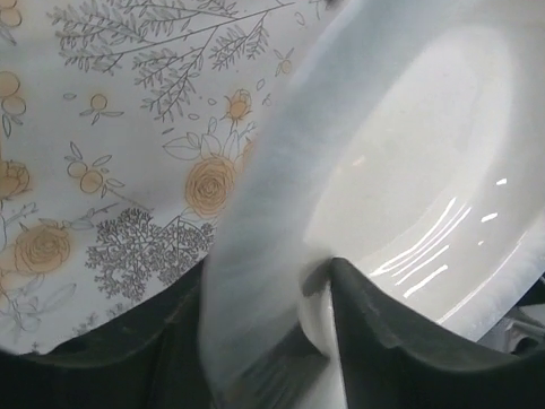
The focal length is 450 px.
Need depth of point (217, 191) from the camera. (Unit: cm) Tell me briefly. Answer: About 29.5 cm from the camera.
Need depth of point (228, 297) from the camera. (Unit: cm) Tell me briefly. Answer: About 9.8 cm from the camera.
Need depth of point (155, 58) from the camera. (Unit: cm) Tell me briefly. Answer: About 24.5 cm from the camera.
Need depth of point (217, 258) from the camera. (Unit: cm) Tell me briefly. Answer: About 9.0 cm from the camera.
Need depth of point (35, 133) from the camera. (Unit: cm) Tell me briefly. Answer: About 21.5 cm from the camera.
